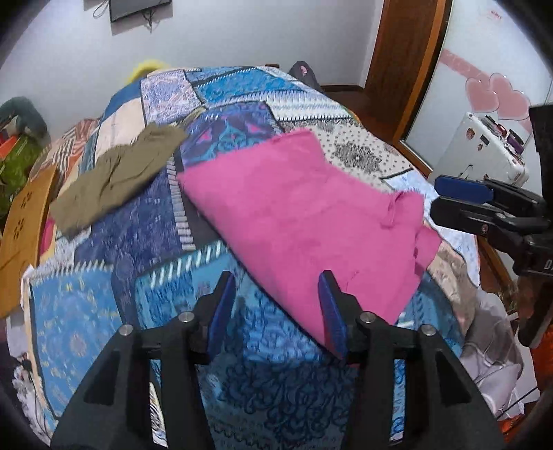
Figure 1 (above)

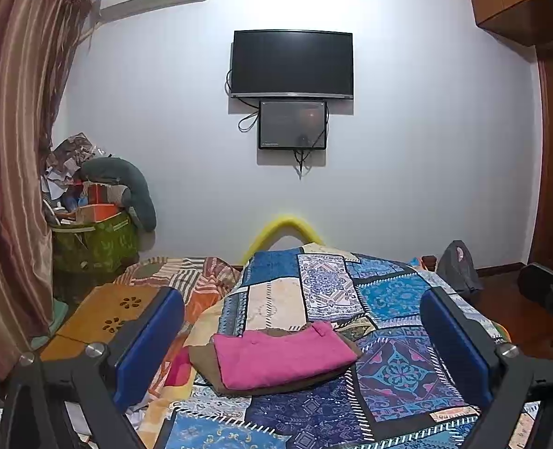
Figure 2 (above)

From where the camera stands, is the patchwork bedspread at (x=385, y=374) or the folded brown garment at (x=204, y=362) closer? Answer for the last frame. The patchwork bedspread.
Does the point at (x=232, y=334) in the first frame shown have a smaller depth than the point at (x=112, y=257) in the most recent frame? Yes.
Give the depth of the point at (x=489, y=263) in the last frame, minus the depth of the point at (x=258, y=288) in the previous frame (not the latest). 173.1 cm.
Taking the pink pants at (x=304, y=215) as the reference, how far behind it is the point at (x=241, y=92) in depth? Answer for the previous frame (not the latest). 28.7 cm.
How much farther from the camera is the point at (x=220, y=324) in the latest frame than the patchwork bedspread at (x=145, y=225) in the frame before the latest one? 54.7 cm.
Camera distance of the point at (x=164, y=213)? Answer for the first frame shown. 22.4 cm.
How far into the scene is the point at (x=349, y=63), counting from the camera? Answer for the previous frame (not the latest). 165.9 cm.
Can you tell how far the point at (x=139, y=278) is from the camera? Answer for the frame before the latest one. 17.2 cm.
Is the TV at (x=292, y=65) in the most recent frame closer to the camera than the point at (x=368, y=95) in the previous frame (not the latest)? Yes.
